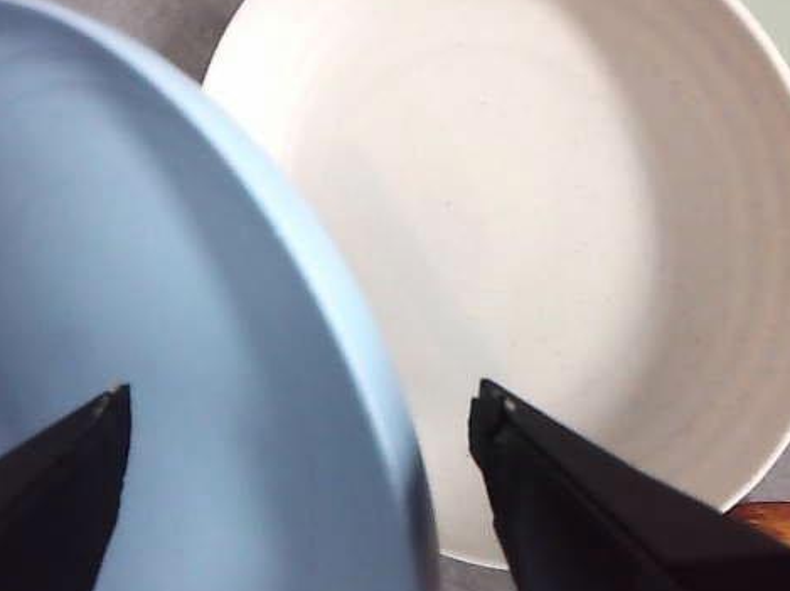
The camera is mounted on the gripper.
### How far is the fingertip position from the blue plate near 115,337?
Around 7.1 centimetres

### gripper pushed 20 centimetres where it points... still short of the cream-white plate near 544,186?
No

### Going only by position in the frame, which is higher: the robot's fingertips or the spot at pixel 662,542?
The robot's fingertips

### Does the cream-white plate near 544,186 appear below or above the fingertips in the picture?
Above

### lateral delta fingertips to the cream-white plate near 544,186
7.1 centimetres to the right

